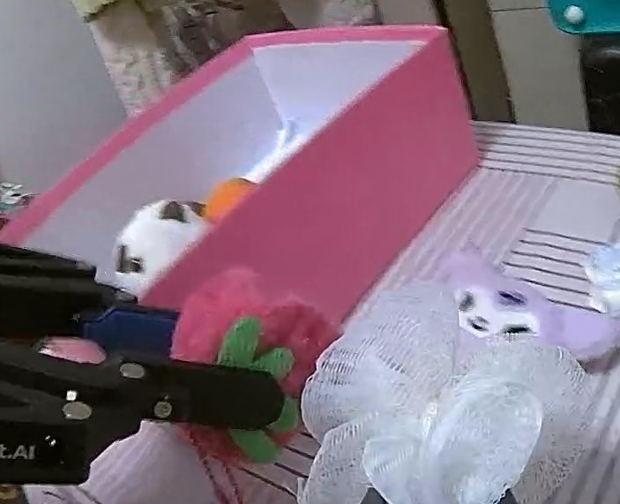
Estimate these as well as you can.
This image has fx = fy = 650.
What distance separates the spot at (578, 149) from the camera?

44.7 cm

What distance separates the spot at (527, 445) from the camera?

12.2 cm

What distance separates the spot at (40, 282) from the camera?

21.4 cm

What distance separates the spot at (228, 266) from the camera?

32.2 cm

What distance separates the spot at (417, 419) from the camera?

13.6 cm

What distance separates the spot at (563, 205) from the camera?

40.4 cm

